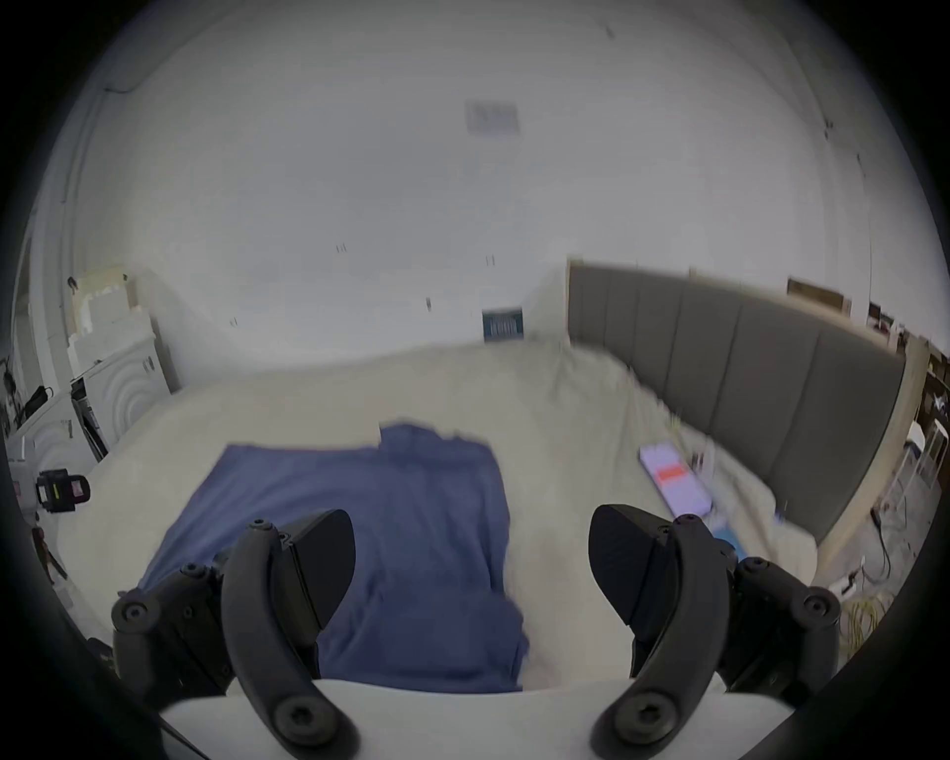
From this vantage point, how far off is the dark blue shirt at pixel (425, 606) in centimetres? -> Roughly 25.5 cm from the viewpoint.
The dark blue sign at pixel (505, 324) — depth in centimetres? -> Roughly 121.3 cm from the viewpoint.
